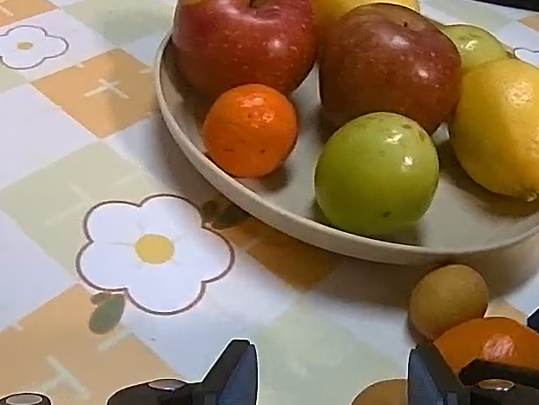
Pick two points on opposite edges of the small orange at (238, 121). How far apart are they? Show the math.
Physical size ≈ 3.5 cm
Edges: (213, 102), (286, 157)
Size in pixels = √((286 − 213)² + (157 − 102)²) = 91 px
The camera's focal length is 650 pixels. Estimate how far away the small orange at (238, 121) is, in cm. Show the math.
Depth = focal length × physical size / size in pixels = 650 × 3.5 / 91 = 25.0 cm
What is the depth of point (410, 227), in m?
0.26
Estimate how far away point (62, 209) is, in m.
0.23
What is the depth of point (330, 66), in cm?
26.6
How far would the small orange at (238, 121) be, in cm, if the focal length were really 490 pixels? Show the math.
Depth = focal length × physical size / size in pixels = 490 × 3.5 / 91 = 18.8 cm
